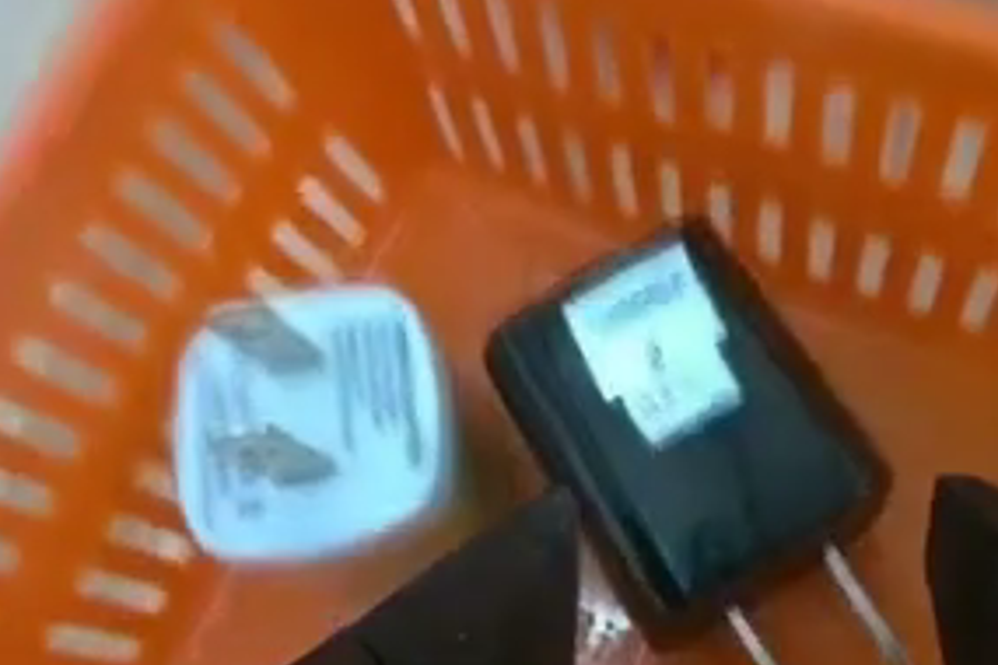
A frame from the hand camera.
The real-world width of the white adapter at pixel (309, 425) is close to 0.032m.
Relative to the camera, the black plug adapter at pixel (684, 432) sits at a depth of 0.126m.
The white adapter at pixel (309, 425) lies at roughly 0.128m from the camera.
